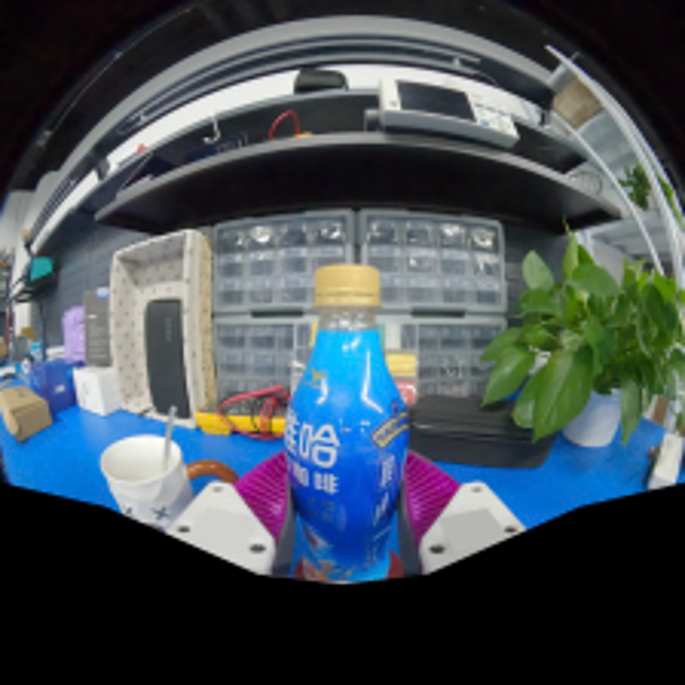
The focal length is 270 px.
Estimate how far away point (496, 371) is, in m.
0.298
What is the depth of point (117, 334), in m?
0.424
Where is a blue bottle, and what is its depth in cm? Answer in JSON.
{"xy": [347, 423], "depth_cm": 9.0}
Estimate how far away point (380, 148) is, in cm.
30.4
